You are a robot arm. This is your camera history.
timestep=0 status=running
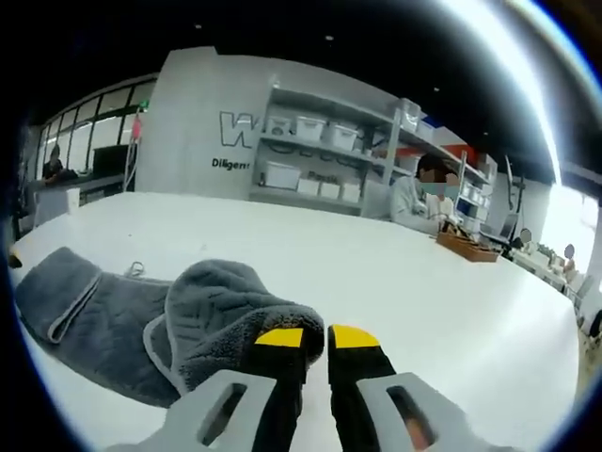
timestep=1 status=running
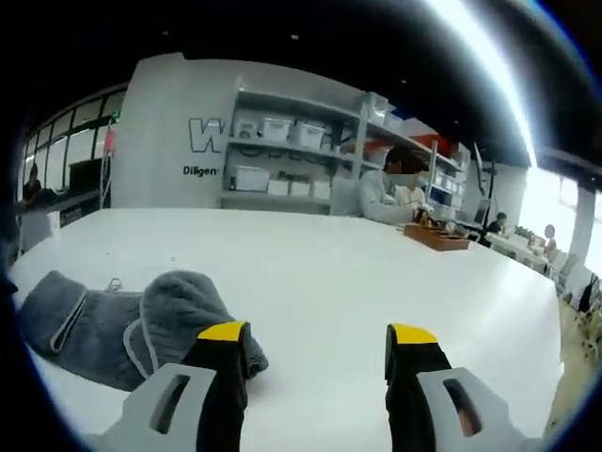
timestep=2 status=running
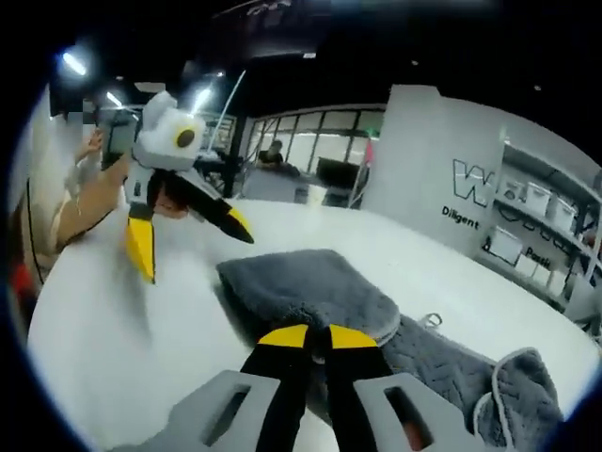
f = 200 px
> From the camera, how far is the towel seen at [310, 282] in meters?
0.21 m
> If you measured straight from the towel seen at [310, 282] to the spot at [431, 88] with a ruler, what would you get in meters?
3.20 m
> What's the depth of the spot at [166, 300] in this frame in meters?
0.15 m
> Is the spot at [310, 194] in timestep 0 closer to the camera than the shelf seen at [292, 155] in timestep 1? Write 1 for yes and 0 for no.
1
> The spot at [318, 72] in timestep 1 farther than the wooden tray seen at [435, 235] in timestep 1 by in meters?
1.49 m
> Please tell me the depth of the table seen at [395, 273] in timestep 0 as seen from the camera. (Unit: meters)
0.42 m
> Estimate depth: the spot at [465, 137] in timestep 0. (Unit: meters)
2.98 m
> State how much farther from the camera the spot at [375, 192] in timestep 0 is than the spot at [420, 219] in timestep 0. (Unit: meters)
0.35 m
